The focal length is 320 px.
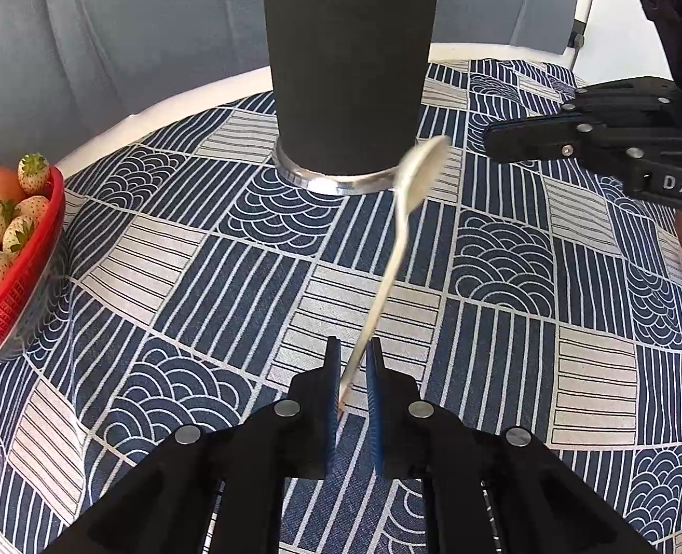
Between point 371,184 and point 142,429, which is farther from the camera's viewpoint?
point 371,184

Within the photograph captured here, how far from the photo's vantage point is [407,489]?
116 millimetres

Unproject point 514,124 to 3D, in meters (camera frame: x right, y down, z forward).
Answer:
(0.077, -0.067, 0.115)

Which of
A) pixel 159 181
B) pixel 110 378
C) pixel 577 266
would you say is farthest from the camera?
pixel 159 181

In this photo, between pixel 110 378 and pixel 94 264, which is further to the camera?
pixel 94 264

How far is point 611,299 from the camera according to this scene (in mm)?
163

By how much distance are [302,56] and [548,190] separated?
0.21 m

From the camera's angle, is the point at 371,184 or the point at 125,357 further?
the point at 371,184

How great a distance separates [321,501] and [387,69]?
0.22m

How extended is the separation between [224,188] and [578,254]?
264mm

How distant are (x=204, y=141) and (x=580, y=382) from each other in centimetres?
33.6

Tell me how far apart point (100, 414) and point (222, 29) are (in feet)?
1.28

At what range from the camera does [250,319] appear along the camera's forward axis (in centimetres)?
16.2

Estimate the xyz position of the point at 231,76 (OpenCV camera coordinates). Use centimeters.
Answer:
(-13.9, -25.0, 32.7)

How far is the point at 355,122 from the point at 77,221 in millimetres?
243

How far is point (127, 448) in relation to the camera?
12.0 centimetres

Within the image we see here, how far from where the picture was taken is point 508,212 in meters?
0.20

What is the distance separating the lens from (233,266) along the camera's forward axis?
0.18 meters

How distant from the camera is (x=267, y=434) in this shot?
69 millimetres

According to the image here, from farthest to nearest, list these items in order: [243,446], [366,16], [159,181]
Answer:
[159,181]
[366,16]
[243,446]

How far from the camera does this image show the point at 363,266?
0.18 metres

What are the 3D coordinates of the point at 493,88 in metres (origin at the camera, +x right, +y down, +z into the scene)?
(0.197, -0.243, 0.327)

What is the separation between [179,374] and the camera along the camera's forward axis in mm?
144
